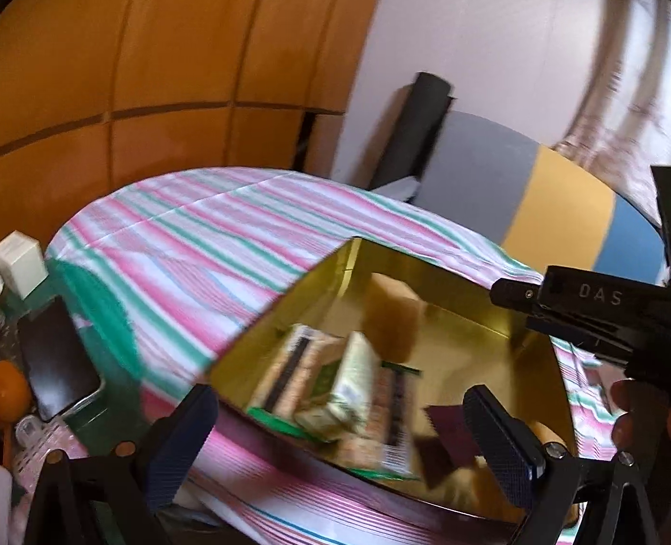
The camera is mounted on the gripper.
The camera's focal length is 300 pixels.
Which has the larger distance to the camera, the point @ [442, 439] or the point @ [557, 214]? The point @ [557, 214].
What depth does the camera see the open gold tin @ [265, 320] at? 0.208m.
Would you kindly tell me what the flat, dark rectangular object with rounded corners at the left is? A mobile phone
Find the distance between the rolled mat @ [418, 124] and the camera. 1.054m.
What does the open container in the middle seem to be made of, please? It seems to be made of shiny metal.
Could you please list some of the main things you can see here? There is a tin holding small packets, a striped cloth, a phone, a round orange object and a black gripper.
